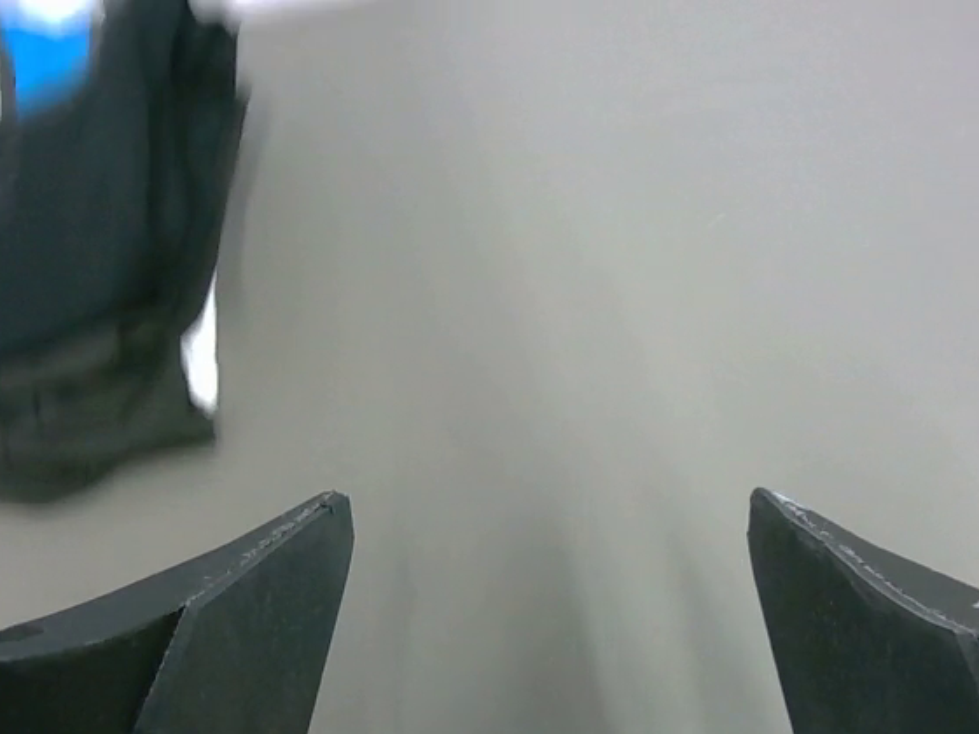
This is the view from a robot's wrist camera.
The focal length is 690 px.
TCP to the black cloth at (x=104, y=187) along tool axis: 13.4cm
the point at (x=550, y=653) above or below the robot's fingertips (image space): below
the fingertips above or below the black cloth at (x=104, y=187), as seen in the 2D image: below
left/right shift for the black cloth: 15.7cm to the left
